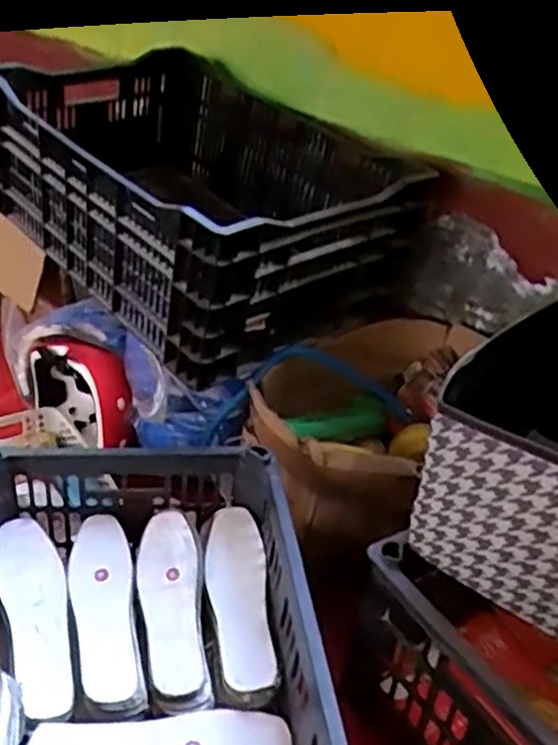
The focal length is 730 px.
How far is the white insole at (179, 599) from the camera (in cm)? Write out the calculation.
Edges: (164, 510), (180, 712)
Physical size ≈ 21.2 cm
Size in pixels = √((180 − 164)² + (712 − 510)²) = 203 px
Distance from the camera = focal length × physical size ÷ size in pixels = 730 × 21.2 ÷ 203 = 76.2 cm
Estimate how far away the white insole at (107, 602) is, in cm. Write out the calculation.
Edges: (93, 514), (115, 711)
Physical size ≈ 20.9 cm
Size in pixels = √((115 − 93)² + (711 − 514)²) = 198 px
Distance from the camera = focal length × physical size ÷ size in pixels = 730 × 20.9 ÷ 198 = 77.1 cm
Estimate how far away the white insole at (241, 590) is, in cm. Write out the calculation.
Edges: (227, 506), (248, 696)
Physical size ≈ 20.4 cm
Size in pixels = √((248 − 227)² + (696 − 506)²) = 191 px
Distance from the camera = focal length × physical size ÷ size in pixels = 730 × 20.4 ÷ 191 = 78.0 cm
